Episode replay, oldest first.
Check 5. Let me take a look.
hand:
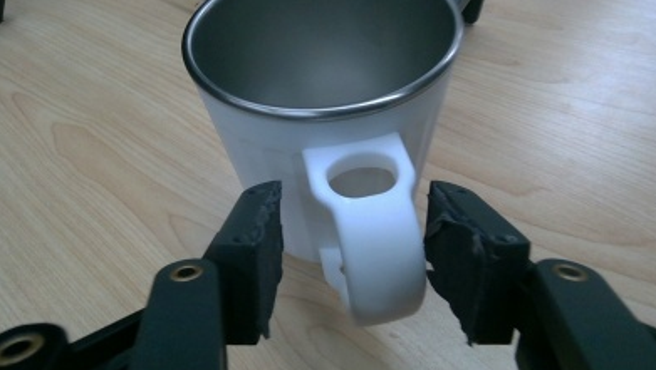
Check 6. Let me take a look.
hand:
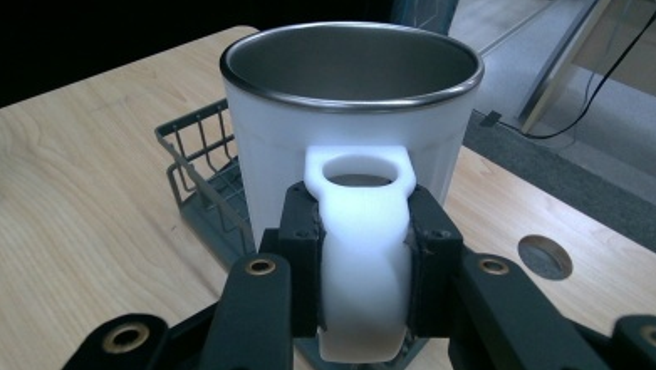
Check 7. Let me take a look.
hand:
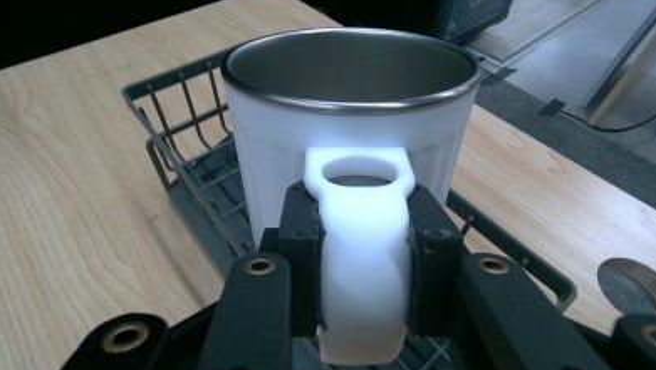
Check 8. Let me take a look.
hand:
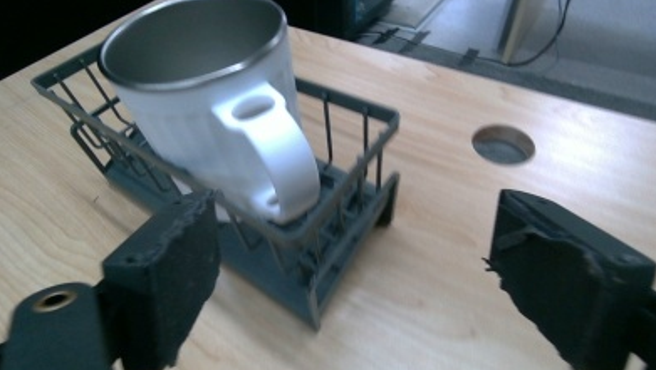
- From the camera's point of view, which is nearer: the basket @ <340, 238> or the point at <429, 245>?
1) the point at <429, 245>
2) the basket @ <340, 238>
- 2
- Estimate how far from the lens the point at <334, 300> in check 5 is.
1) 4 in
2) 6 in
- 2
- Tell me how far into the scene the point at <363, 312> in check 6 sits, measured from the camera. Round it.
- 3 in
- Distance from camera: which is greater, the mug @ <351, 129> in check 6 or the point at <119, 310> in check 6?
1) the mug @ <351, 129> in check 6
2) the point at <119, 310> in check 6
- 2
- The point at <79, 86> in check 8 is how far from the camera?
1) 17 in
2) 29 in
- 1
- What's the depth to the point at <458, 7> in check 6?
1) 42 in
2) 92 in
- 2
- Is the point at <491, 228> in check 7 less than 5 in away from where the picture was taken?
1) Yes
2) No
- 2
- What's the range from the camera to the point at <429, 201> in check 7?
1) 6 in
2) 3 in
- 2
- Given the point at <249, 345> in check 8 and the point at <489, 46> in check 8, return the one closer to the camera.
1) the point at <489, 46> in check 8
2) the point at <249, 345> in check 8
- 2
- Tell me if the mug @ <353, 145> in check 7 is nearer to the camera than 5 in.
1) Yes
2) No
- 1
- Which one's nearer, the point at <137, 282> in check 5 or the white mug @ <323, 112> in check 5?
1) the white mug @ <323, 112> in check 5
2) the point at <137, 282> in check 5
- 1
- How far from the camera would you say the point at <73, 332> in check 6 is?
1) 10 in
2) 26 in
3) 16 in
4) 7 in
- 1
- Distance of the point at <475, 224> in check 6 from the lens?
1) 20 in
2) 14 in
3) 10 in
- 2
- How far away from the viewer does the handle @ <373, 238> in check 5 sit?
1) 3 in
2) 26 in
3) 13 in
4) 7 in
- 1
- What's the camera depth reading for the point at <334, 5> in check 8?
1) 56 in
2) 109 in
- 1
